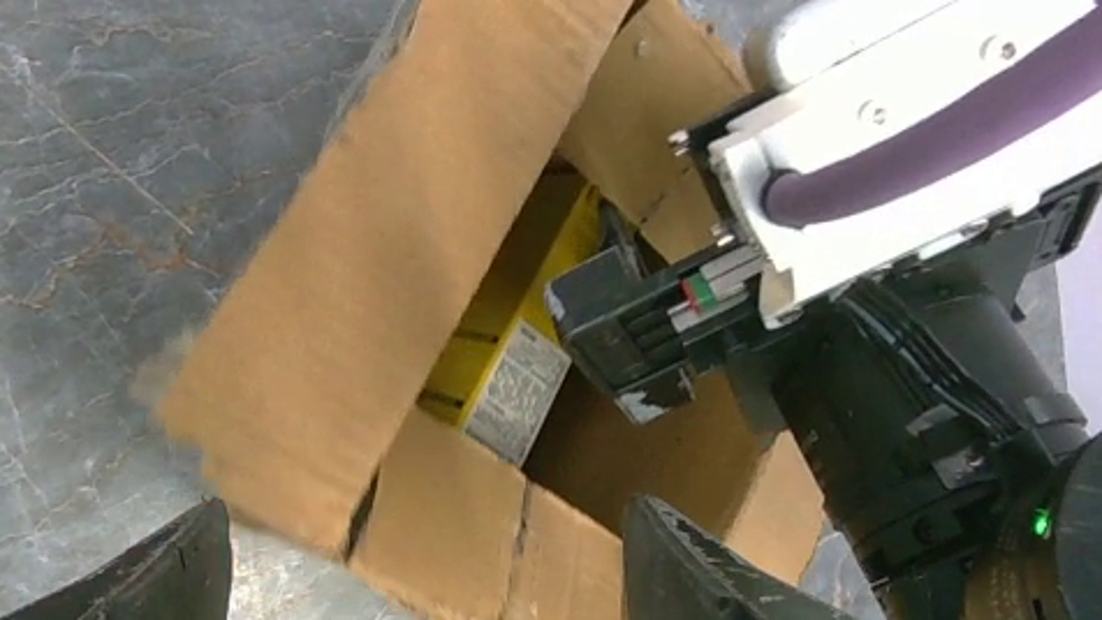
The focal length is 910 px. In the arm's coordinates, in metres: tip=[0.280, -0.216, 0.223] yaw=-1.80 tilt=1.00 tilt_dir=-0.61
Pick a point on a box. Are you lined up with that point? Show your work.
Box: at (540, 58)
Going straight down, the gripper lands at: (268, 500)
Error right in the image ≈ 0.077 m
Error up in the image ≈ 0.120 m
Image right, in the arm's axes = (cos(yaw), sin(yaw)) = (cos(-1.80), sin(-1.80)) = (-0.227, -0.974)
Image up, in the arm's axes = (-sin(yaw), cos(yaw)) = (0.974, -0.227)
Move = error right × image right + error up × image up = 0.077 × (-0.227, -0.974) + 0.120 × (0.974, -0.227) = (0.099, -0.102) m
Goal = tip + move = (0.280, -0.216) + (0.099, -0.102) = (0.379, -0.318) m
Length of the move = √(0.099² + (-0.102)²) = 0.142 m
Lined up (within 0.02 m)? 0.142 ≥ 0.02, so no
